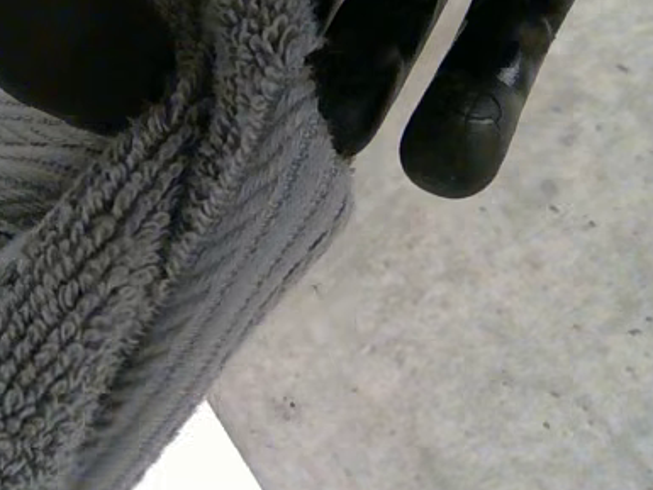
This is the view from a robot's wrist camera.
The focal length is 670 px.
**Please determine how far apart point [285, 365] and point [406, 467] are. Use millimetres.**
About 149 millimetres.

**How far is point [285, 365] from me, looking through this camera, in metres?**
About 0.694 metres.

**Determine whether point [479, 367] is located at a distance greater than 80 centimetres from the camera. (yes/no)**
No.

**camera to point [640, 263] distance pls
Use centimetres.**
About 59.8 centimetres.

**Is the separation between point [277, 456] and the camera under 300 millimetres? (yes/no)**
No.

